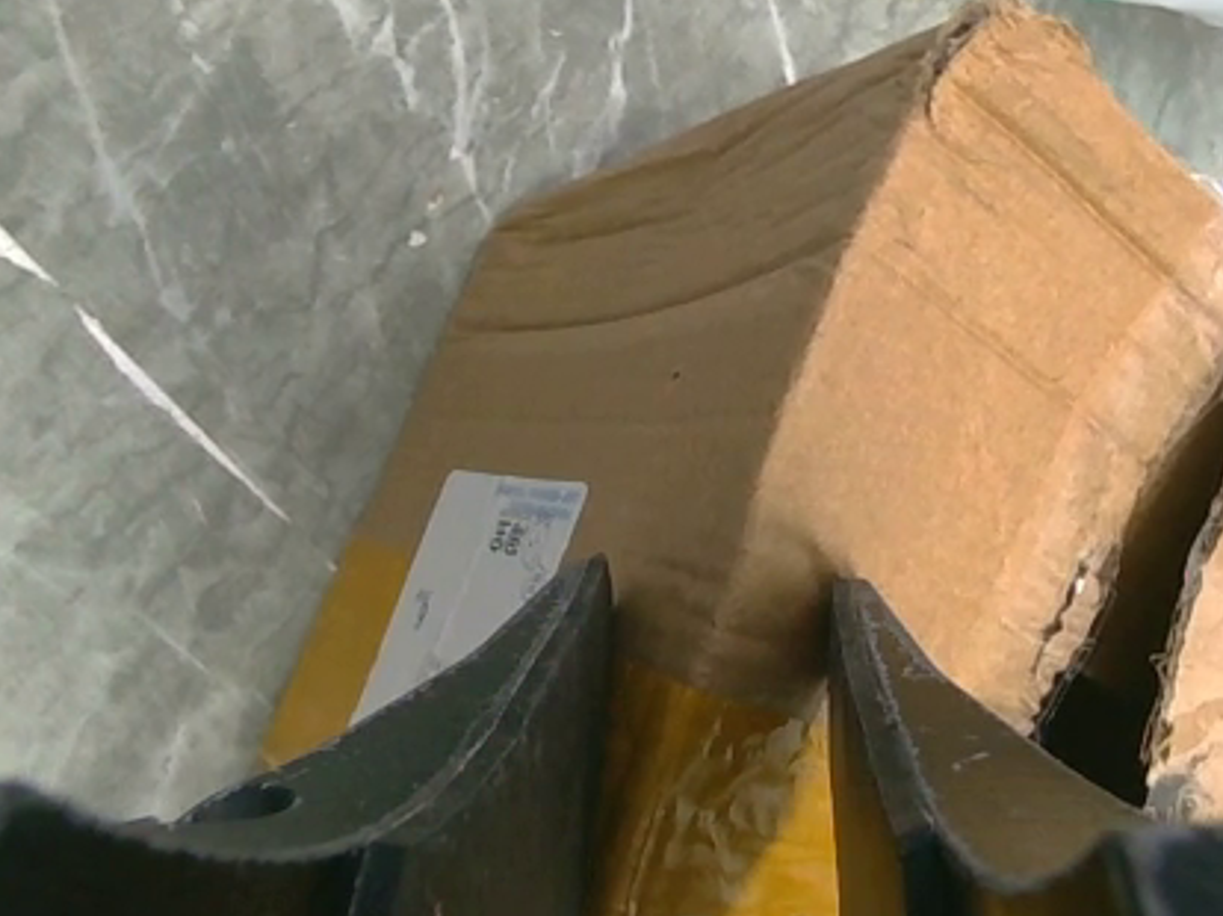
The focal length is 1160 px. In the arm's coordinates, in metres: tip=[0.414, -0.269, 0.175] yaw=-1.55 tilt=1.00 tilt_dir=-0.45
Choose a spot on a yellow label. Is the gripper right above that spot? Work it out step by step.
Yellow label: pixel (680, 896)
Where the gripper would land: (721, 596)
Error right in the image ≈ -0.013 m
Error up in the image ≈ -0.033 m
Image right, in the arm's axes = (cos(yaw), sin(yaw)) = (cos(-1.55), sin(-1.55)) = (0.021, -1.000)
Image up, in the arm's axes = (-sin(yaw), cos(yaw)) = (1.000, 0.021)
Move = error right × image right + error up × image up = -0.013 × (0.021, -1.000) + (-0.033) × (1.000, 0.021) = (-0.033, 0.012) m
Target = tip + move = (0.414, -0.269) + (-0.033, 0.012) = (0.381, -0.257) m
Distance to move = √((-0.033)² + 0.012²) = 0.035 m
Lined up (within 0.02 m)? 0.035 ≥ 0.02, so no
